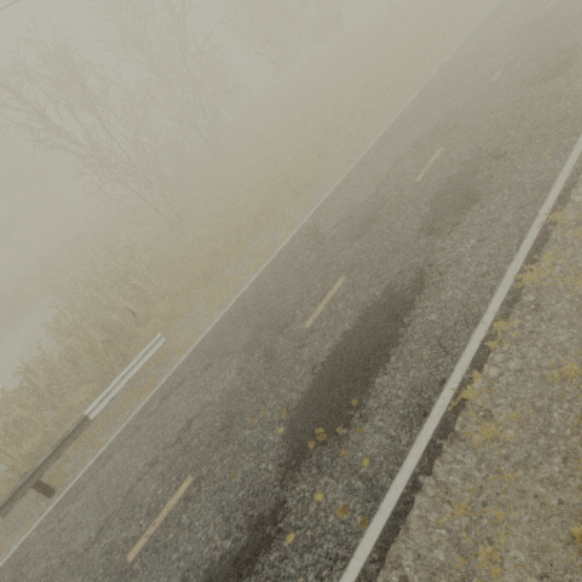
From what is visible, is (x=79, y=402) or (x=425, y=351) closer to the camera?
(x=425, y=351)

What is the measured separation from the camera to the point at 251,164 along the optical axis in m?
22.2

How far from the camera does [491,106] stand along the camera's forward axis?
12.5m

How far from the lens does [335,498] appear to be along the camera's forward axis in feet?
21.9

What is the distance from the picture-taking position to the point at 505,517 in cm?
549

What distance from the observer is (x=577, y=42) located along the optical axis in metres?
12.5

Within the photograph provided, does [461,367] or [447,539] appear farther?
[461,367]

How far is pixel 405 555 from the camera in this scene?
19.0 feet

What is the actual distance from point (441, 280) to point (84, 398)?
10.6 metres

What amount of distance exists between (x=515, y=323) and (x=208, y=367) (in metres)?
6.77

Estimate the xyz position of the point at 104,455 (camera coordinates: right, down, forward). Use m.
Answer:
(-4.24, 3.70, 10.86)

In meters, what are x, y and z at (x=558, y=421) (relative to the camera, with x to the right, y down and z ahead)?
(3.40, 1.63, 5.88)

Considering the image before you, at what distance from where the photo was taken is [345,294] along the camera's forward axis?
989cm

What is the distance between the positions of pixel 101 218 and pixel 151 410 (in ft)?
88.5

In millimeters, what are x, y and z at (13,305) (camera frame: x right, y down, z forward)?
(-15914, 722, 26733)

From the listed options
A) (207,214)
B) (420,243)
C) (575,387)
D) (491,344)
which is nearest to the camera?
(575,387)

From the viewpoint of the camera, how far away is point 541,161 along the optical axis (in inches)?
374

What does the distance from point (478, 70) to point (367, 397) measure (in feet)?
42.2

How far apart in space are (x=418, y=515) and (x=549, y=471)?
5.53ft

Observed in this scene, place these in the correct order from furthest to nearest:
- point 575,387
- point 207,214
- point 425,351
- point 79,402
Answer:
point 207,214, point 79,402, point 425,351, point 575,387

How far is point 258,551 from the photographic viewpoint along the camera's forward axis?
22.2 ft

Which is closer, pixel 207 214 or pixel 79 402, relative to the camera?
pixel 79 402
